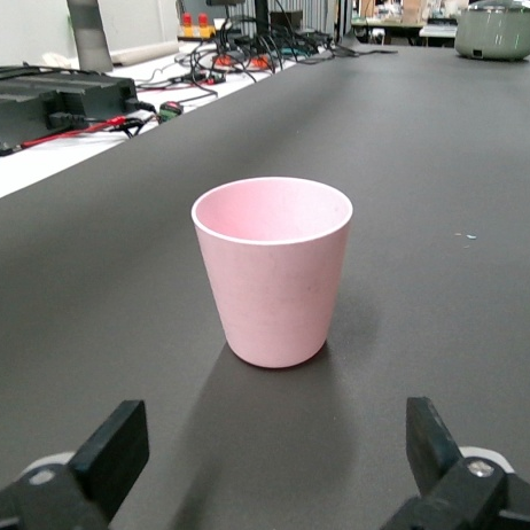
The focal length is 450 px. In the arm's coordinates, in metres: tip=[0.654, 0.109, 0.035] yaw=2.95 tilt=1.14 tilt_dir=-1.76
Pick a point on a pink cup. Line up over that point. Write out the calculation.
Pink cup: pixel (287, 291)
Going straight down, the gripper lands at: (283, 483)
Offset right in the image ≈ 0.002 m
Offset up in the image ≈ 0.055 m
Image right, in the arm's axes = (cos(yaw), sin(yaw)) = (cos(2.95), sin(2.95)) = (-0.982, 0.190)
Image up, in the arm's axes = (-sin(yaw), cos(yaw)) = (-0.190, -0.982)
Move = offset right * image right + offset up * image up = 0.002 * (-0.982, 0.190) + 0.055 * (-0.190, -0.982) = (-0.012, -0.054) m
New position = tip + move = (0.654, 0.109) + (-0.012, -0.054) = (0.642, 0.055) m
Distance to move = sqrt((-0.012)^2 + (-0.054)^2) = 0.055 m
Lined up before moving (within 0.02 m)? 0.055 >= 0.02, so no
